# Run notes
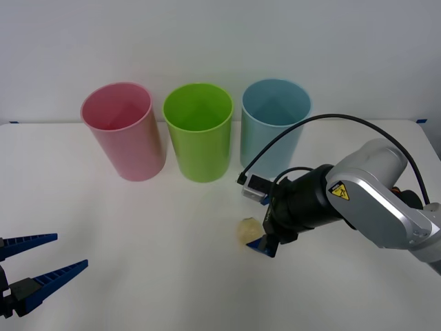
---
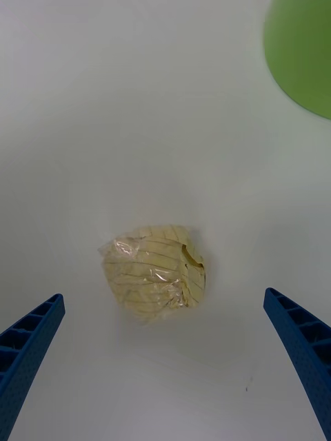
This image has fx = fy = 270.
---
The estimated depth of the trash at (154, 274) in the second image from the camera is sixteen centimetres.
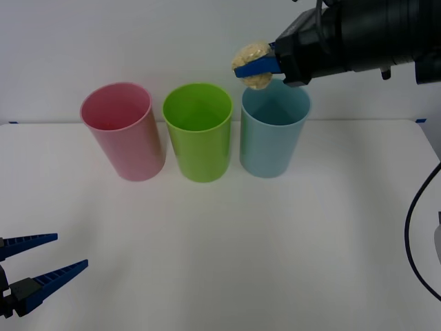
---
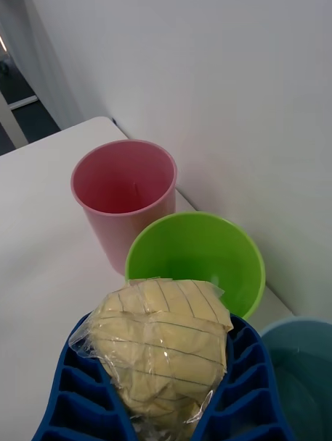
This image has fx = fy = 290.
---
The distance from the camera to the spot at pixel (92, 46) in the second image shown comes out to twenty-four centimetres.
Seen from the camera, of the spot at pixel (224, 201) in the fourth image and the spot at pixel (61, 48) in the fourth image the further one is the spot at pixel (61, 48) in the fourth image.
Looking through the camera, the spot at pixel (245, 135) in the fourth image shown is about forty-two centimetres away.
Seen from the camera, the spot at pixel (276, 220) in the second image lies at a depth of twenty-two centimetres.
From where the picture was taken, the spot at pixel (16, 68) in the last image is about two hundred eighty-eight centimetres away.
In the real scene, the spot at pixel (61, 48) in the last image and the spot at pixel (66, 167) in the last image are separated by fifty-eight centimetres, point to point.
